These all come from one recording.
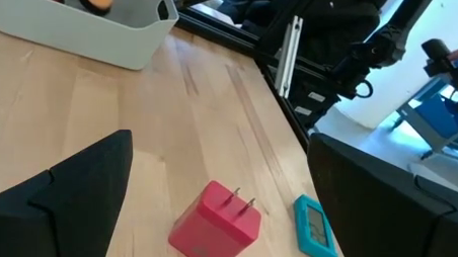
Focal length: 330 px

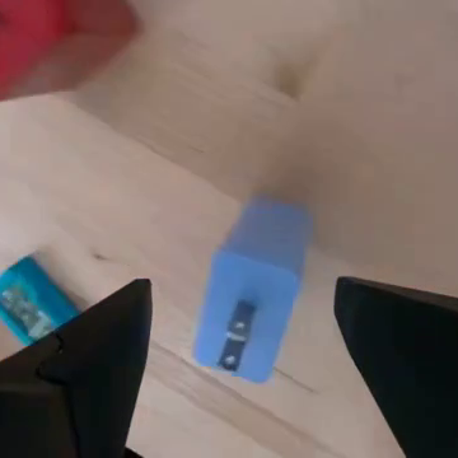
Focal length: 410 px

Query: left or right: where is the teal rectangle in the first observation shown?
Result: right
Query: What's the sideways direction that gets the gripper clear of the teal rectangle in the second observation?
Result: right
